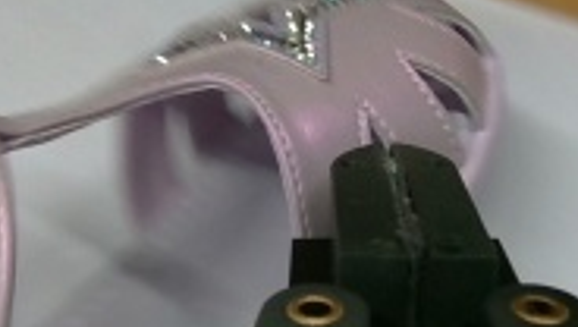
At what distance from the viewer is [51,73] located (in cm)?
20.3

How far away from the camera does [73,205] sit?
172mm

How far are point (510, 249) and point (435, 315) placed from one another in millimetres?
86

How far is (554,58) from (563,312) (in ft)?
0.457

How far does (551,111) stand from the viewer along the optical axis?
179 mm

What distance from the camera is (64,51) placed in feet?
0.683

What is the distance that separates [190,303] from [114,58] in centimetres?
8.6

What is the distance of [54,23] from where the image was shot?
0.712 ft

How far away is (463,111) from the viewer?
160 mm

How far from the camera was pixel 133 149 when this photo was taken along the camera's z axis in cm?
17.1

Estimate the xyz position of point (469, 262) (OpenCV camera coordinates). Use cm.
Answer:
(2.0, 1.1, 7.5)

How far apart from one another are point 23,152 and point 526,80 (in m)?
0.137

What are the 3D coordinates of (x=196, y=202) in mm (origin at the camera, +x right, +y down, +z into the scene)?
(-22, 10, 170)

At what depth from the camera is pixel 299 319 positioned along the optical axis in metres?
0.070

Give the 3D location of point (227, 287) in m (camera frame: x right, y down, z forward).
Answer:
(-0.013, 0.028, 0.154)

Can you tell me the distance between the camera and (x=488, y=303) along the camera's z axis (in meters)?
0.071
